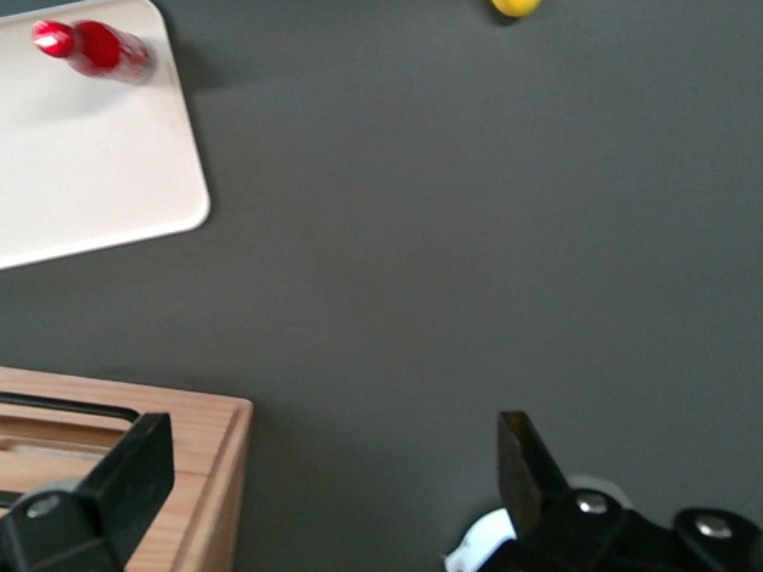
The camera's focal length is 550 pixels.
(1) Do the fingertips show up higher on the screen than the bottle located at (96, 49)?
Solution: Nope.
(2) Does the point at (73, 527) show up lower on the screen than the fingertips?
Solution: Yep.
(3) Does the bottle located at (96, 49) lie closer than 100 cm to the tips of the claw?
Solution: Yep.
